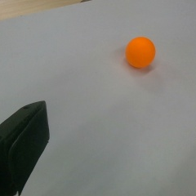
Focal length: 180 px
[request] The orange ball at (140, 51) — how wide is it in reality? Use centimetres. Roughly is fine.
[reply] about 4 cm
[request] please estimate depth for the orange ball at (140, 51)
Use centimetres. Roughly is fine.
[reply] about 22 cm
